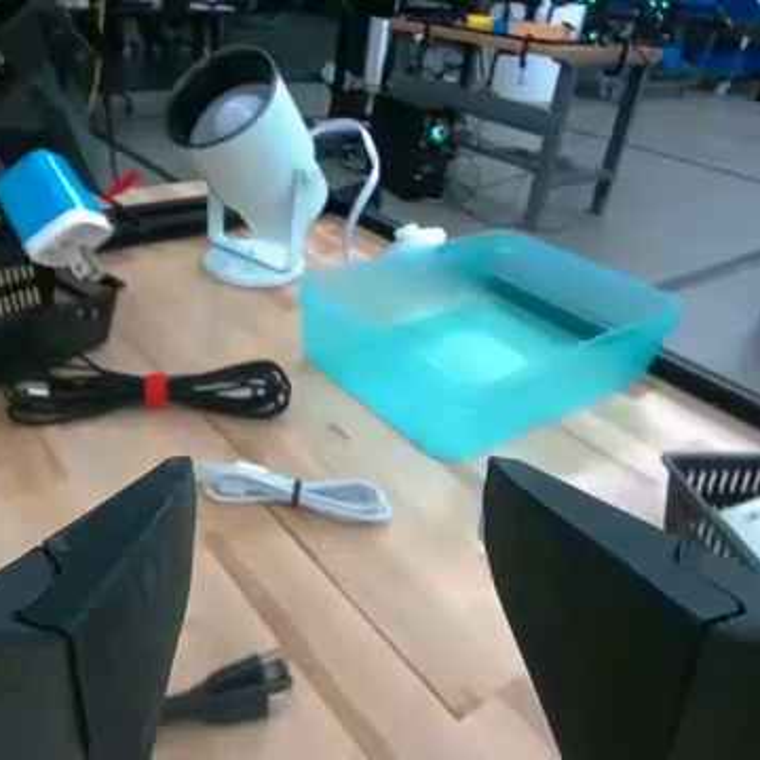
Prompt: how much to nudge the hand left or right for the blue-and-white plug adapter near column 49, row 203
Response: 10.9 centimetres to the left

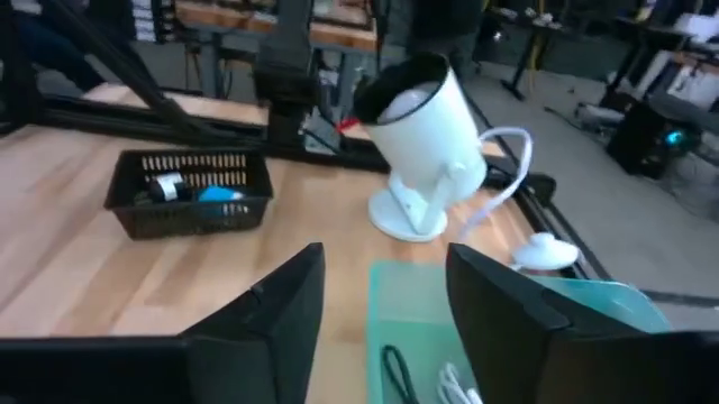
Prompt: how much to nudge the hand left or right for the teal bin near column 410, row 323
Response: 4.0 centimetres to the right

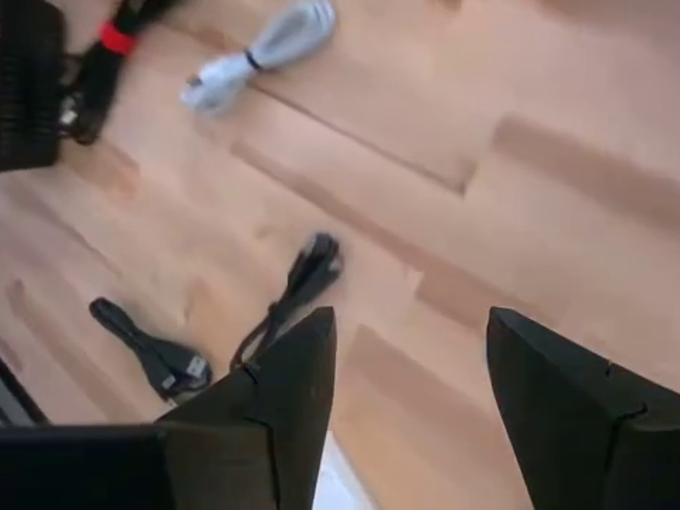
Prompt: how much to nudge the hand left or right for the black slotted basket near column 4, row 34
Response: 30.0 centimetres to the left

